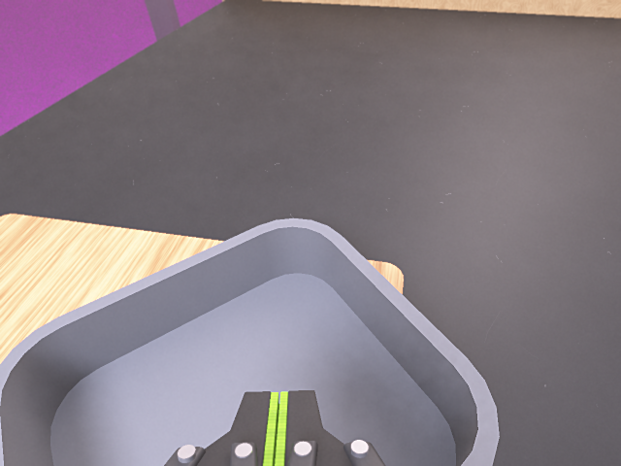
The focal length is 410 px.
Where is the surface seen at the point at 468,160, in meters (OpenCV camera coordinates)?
(0.145, -0.066, 0.372)

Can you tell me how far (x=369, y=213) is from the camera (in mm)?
328

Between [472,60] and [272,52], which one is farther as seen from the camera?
[272,52]

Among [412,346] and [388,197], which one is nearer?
[412,346]

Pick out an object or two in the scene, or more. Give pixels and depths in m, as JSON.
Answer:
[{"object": "tray", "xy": [234, 341], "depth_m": 0.247}]

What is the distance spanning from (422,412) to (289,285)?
0.112 meters

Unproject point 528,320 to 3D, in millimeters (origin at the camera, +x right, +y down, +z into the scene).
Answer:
(134, 54, 250)

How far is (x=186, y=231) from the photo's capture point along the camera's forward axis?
1.063 feet

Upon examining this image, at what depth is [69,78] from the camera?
2364 millimetres

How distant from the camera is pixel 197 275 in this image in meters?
0.239

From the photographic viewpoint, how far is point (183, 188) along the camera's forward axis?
0.364m

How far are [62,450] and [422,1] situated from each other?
763 mm

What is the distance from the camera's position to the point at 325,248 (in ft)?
0.822

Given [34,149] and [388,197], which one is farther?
[34,149]

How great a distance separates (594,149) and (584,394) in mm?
256

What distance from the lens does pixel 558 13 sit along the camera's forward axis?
633 mm

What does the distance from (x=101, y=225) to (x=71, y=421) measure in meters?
0.164

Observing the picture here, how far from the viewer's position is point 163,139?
0.428m
